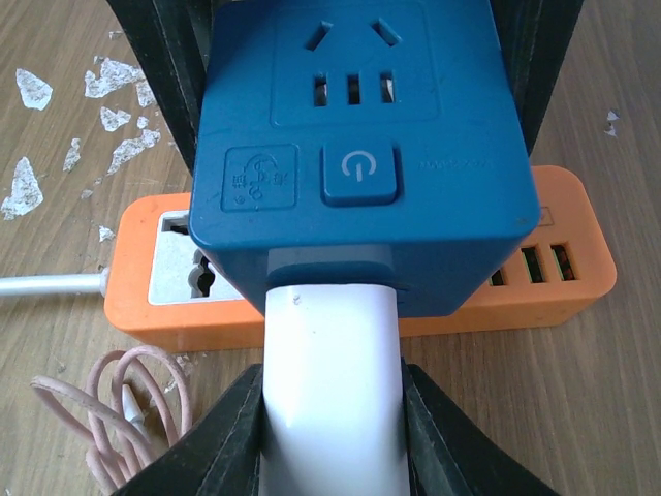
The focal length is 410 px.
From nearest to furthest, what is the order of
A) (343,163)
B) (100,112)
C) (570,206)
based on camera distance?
(343,163)
(570,206)
(100,112)

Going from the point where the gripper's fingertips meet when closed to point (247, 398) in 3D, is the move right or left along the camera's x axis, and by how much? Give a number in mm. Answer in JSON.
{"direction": "left", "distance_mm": 17}

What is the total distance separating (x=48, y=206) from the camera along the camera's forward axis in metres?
0.18

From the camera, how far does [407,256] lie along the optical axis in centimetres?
6.9

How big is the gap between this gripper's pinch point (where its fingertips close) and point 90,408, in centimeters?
6.2

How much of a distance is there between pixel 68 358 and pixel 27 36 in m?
0.20

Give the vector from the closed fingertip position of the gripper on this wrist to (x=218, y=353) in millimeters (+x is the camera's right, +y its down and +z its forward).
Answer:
(-42, 5, 52)

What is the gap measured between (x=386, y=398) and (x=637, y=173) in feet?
0.55

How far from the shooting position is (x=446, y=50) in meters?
0.08

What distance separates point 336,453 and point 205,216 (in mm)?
47

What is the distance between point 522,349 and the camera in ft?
0.47

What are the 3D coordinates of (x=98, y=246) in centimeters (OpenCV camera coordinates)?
(-9.8, -0.1, 16.9)

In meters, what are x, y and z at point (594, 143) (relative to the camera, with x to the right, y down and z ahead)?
(0.118, -0.048, 0.180)

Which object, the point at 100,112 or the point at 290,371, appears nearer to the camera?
the point at 290,371

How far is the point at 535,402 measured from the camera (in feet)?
0.45

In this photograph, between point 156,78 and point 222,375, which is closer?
point 156,78

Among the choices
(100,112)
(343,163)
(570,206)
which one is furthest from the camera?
(100,112)

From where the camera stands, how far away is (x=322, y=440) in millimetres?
71

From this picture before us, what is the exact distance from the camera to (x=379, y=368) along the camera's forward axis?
7.4 cm

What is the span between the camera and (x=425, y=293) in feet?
0.29

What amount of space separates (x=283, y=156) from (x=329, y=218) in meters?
0.01

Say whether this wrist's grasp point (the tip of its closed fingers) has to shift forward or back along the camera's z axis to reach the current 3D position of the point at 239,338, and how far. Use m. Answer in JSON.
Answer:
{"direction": "forward", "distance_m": 0.040}

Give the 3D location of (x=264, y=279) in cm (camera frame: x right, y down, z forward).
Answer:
(-1.3, 0.6, 7.8)

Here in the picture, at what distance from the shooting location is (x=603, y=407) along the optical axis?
13.4cm

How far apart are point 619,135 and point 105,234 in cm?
23.2

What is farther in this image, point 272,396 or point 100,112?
point 100,112
